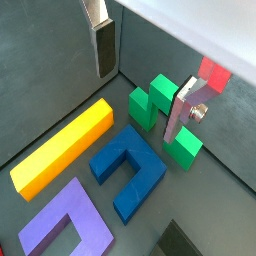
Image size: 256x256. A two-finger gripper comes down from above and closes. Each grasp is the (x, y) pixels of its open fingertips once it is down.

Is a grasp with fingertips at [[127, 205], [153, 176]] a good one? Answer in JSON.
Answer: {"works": false, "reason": "too_narrow"}

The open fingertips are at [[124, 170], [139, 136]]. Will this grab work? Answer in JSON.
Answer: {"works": false, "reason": "blocked"}

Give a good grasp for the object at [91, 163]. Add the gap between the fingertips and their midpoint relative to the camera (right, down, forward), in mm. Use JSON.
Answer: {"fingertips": [[114, 134], [115, 185]], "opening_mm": 87, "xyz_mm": [-20, 42, 309]}

